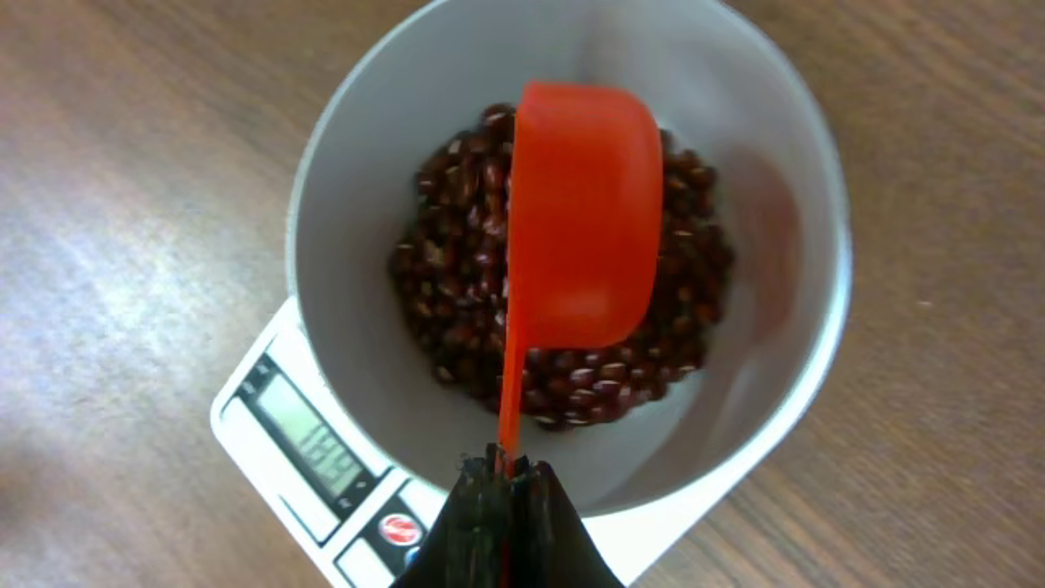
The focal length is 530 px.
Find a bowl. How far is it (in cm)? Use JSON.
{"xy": [673, 49], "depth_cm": 12.4}
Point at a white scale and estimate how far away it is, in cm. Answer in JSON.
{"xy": [356, 512], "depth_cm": 19.1}
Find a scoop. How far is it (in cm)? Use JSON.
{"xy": [585, 155], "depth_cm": 9.9}
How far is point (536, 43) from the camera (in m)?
0.13
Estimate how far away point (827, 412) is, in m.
0.17
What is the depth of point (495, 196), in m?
0.15
